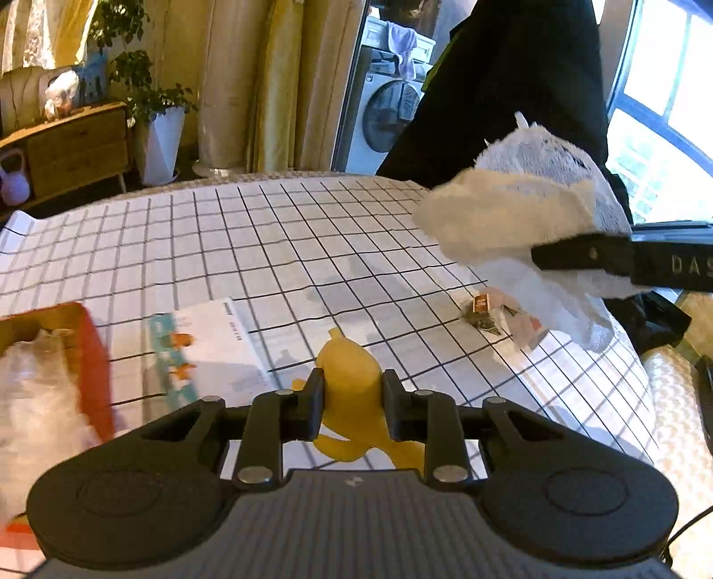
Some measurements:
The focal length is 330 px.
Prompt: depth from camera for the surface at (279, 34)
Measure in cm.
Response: 112.5cm

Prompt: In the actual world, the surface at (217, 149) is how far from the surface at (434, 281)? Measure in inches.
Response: 61.4in

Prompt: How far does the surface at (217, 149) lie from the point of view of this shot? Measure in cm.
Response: 152.1cm

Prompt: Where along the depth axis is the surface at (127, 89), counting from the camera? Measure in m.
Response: 1.119m

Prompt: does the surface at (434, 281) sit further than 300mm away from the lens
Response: Yes

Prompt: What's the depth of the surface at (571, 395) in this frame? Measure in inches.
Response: 12.4in

